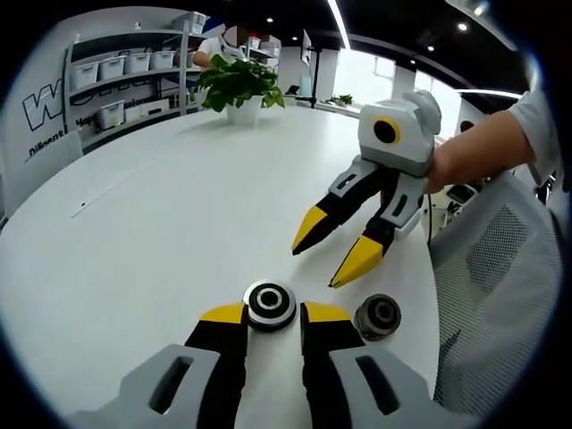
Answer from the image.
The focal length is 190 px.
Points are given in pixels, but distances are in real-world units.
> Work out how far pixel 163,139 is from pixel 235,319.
65.8 cm
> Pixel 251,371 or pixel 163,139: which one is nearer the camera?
pixel 251,371
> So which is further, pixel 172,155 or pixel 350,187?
pixel 172,155
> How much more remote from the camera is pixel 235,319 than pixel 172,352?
3.5 cm
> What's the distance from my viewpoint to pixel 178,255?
18.0 cm
